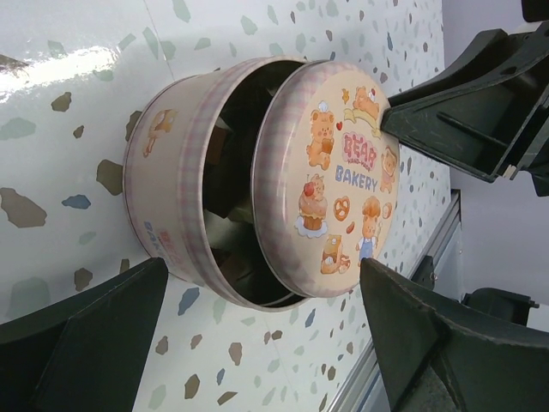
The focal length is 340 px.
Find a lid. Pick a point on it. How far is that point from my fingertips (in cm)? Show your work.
Where the fingertips would meet: pixel (261, 264), depth ≈ 14.8 cm
Lid: pixel (324, 169), depth ≈ 16.6 cm
Forward = object depth - fingertip depth = 16.6 - 14.8 = 1.8 cm
Right of the fingertips ≈ 3.0 cm
Down from the fingertips ≈ -4.4 cm
Total distance = sqrt(forward^2 + right^2 + down^2) = sqrt(1.8^2 + 3.0^2 + (-4.4)^2) = 5.6 cm
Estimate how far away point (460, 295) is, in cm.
76.2
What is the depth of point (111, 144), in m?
0.166
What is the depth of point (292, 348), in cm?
29.9
